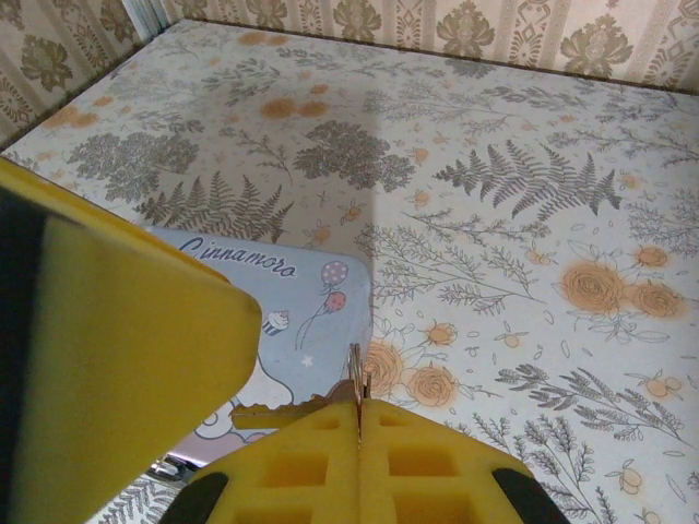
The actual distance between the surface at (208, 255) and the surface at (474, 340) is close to 187 mm.
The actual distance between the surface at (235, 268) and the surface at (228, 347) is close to 199 mm.
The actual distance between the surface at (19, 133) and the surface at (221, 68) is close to 293 mm.
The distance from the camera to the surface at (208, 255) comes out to 267 mm.
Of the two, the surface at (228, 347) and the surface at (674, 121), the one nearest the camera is the surface at (228, 347).
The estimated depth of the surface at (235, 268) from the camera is 259 mm.
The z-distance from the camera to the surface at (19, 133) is 572 mm.
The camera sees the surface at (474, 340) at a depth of 297 mm.
